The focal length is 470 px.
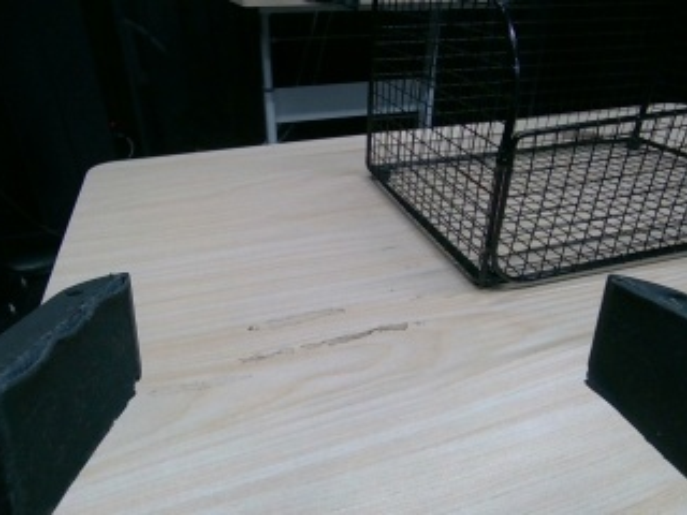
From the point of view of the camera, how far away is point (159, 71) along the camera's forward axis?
1947 millimetres

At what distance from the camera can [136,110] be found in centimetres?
145.0

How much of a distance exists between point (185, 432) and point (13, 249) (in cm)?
153.6

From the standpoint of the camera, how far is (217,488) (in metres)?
0.178

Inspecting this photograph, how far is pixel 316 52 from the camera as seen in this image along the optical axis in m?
2.347

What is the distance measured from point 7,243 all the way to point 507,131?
1645 millimetres

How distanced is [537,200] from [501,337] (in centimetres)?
19.2

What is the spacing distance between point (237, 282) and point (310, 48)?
7.536ft

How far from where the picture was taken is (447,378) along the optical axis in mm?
228

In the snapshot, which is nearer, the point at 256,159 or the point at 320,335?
the point at 320,335

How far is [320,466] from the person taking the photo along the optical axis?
0.186 meters

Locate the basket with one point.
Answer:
[557,162]

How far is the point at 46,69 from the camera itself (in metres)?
1.175

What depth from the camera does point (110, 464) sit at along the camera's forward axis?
7.27 inches

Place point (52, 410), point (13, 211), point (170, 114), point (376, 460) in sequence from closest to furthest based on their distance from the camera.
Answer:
point (52, 410) < point (376, 460) < point (13, 211) < point (170, 114)

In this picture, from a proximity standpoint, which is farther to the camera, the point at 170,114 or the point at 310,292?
the point at 170,114

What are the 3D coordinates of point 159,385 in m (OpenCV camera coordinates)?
(-0.089, 0.062, 0.222)

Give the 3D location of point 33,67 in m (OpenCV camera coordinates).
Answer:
(-0.802, -0.492, 1.160)
